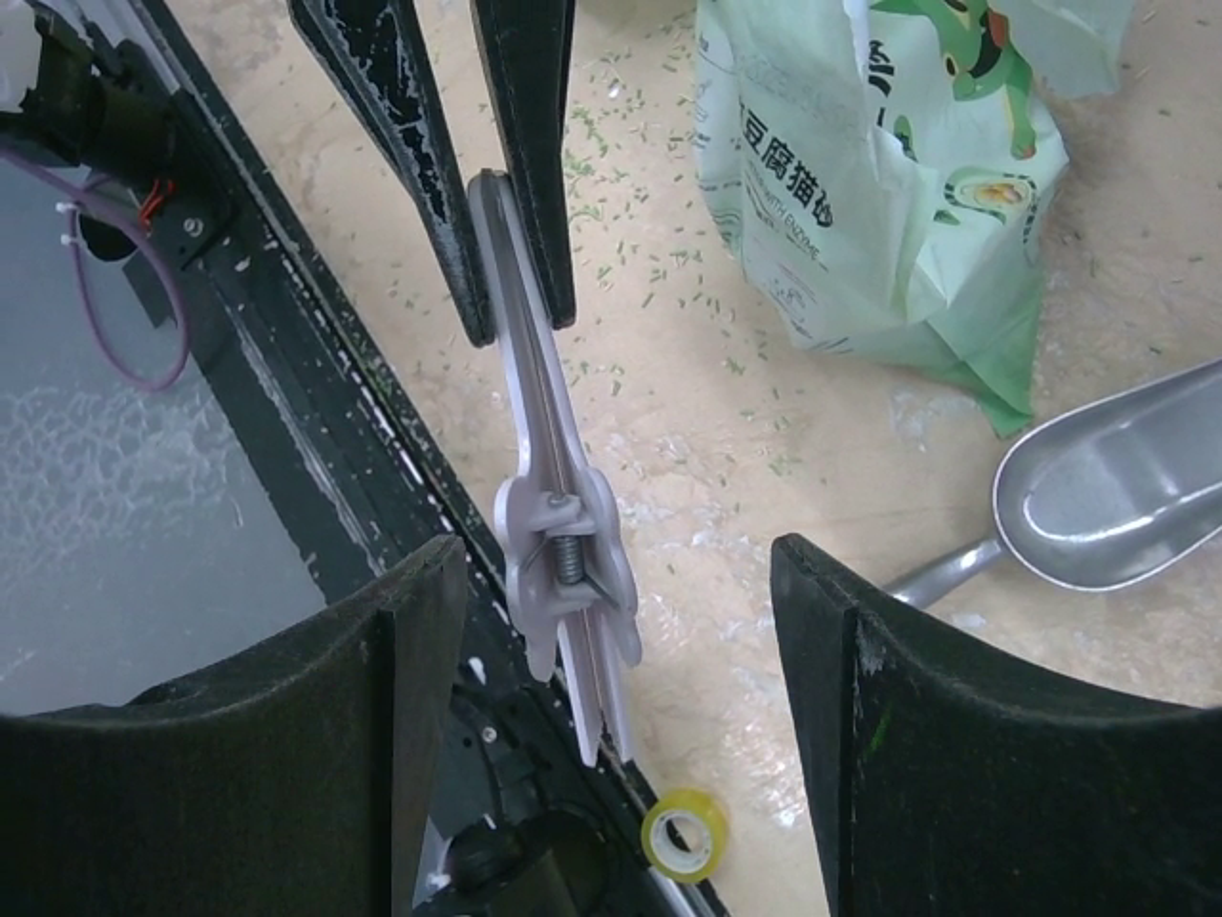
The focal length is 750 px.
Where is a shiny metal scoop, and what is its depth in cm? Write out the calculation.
Pixel: (1110, 491)
Edges: (1037, 428), (1094, 590)
Size in the image = sqrt((1094 - 1037)^2 + (590 - 428)^2) = 172 px
Actual size: about 7.9 cm
Distance from the camera = focal length * actual size / size in the image = 750 * 7.9 / 172 = 34.4 cm
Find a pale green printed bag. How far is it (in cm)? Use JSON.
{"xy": [881, 153], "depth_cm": 19.9}
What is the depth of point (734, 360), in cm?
44.0
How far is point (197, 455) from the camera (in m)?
0.569
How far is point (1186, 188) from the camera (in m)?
0.365
